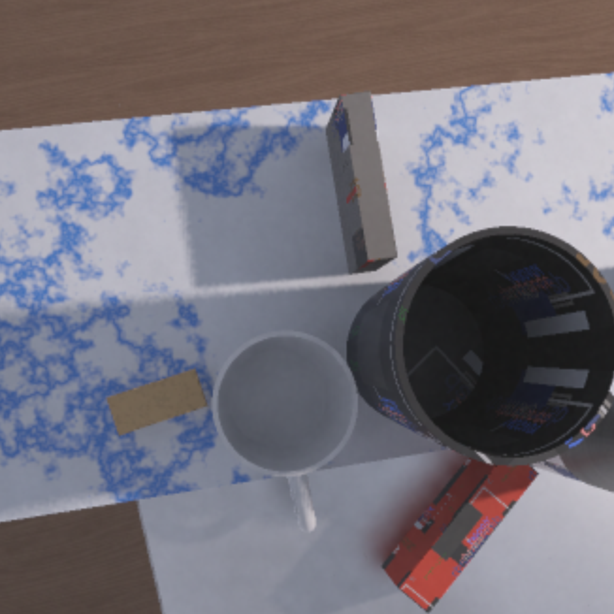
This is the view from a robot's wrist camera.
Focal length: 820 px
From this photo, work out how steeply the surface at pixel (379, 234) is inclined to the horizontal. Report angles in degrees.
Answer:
0
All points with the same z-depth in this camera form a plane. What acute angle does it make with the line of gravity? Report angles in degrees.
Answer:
83
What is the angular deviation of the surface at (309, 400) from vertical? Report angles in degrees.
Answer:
90
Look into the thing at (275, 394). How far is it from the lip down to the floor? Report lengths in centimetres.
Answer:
7.8
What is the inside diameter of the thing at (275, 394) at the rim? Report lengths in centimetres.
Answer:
8.0
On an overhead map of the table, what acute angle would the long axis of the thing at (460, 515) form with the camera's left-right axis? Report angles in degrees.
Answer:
49
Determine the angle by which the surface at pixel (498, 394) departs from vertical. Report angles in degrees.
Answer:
2
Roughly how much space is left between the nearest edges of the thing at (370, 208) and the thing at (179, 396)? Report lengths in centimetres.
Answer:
12.4
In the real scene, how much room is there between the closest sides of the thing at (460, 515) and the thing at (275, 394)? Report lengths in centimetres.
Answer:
6.4
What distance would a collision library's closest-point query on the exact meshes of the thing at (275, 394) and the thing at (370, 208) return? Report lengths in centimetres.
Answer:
5.6
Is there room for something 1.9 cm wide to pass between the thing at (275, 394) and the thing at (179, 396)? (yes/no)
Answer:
No
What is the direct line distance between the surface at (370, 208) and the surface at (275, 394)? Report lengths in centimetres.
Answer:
14.7
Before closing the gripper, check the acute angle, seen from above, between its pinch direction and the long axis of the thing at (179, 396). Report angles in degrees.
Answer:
19
